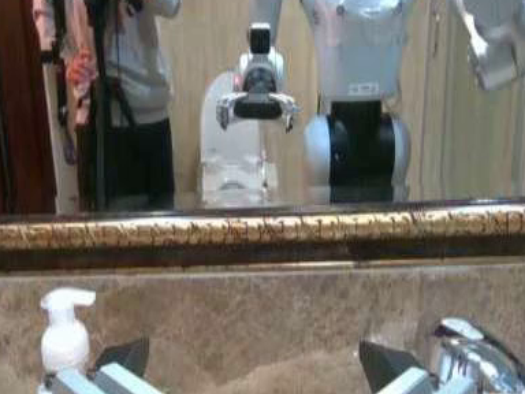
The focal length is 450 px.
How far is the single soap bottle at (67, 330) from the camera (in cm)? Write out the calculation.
Actual span ≈ 3.2 cm
Edges: (44, 329), (88, 331)
Span in pixels = √((88 - 44)² + (331 - 329)²) = 44 px
Distance from the camera = focal length × actual span / span in pixels = 450 × 3.2 / 44 = 32.7 cm
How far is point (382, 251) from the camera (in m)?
0.401
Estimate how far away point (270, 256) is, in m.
0.407
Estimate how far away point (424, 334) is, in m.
0.414
